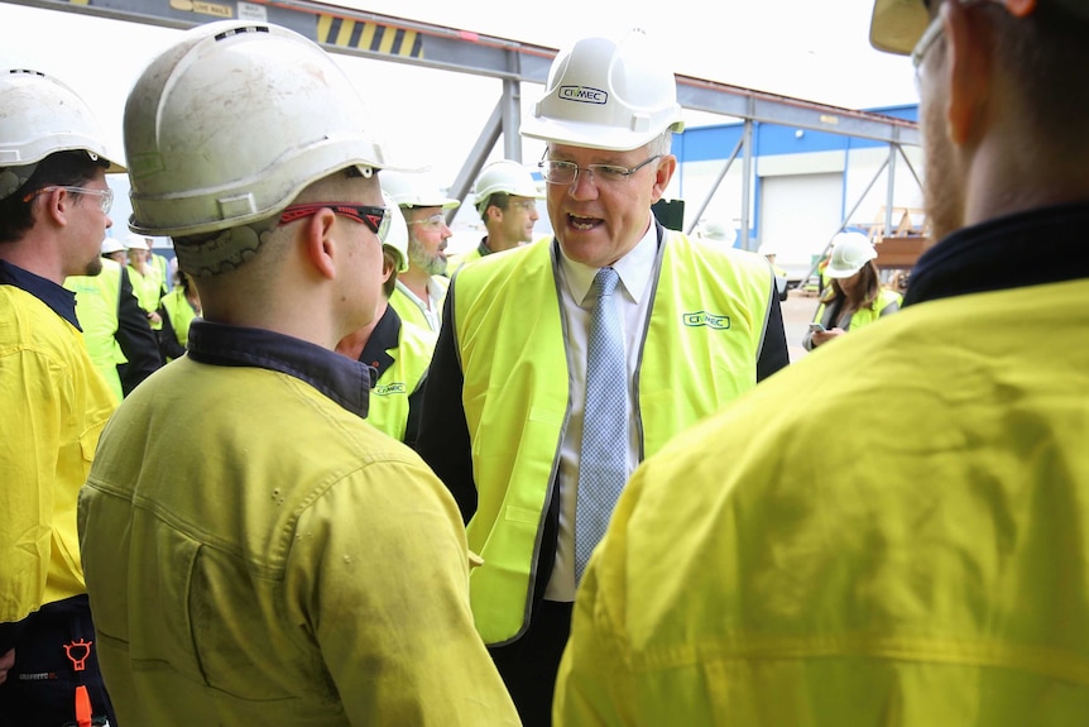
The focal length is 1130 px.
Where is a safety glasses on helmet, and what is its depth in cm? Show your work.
Position in the image: (344, 211)
Opposite edges: (284, 209), (389, 219)
Size in the image = √((389 - 284)² + (219 - 209)²) = 105 px
Physical size ≈ 11.3 cm
Distance = focal length · physical size / size in the image = 1130 · 11.3 / 105 = 121.6 cm
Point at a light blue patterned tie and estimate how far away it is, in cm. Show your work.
Position in the image: (603, 422)
Opposite edges: (577, 582), (610, 268)
Size in the image = √((610 - 577)² + (582 - 268)²) = 316 px
Physical size ≈ 44.0 cm
Distance = focal length · physical size / size in the image = 1130 · 44.0 / 316 = 157.3 cm
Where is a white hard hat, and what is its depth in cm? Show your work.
Position in the image: (239, 132)
Opposite edges: (133, 185), (345, 76)
Size in the image = √((345 - 133)² + (185 - 76)²) = 238 px
Physical size ≈ 24.3 cm
Distance = focal length · physical size / size in the image = 1130 · 24.3 / 238 = 115.4 cm
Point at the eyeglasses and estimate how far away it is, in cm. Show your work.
Position in the image: (593, 170)
Opposite edges: (541, 173), (661, 157)
Size in the image = √((661 - 541)² + (173 - 157)²) = 121 px
Physical size ≈ 18.4 cm
Distance = focal length · physical size / size in the image = 1130 · 18.4 / 121 = 171.8 cm
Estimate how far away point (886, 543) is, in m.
0.806
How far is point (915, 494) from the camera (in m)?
0.806
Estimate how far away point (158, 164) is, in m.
1.163
